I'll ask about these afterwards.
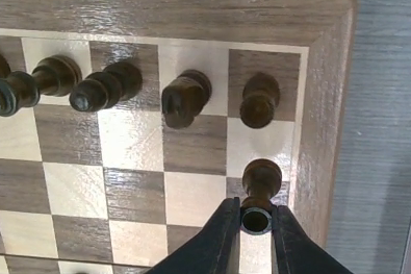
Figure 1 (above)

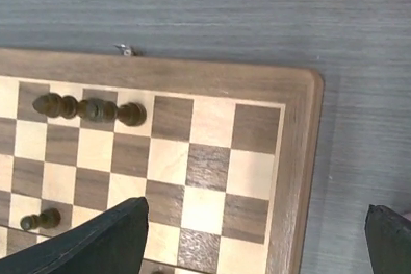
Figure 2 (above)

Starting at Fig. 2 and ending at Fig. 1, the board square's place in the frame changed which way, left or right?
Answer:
left
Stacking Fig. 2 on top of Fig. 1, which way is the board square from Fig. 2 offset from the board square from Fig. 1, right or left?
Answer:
right
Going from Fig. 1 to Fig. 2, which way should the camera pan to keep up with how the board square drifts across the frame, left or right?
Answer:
right
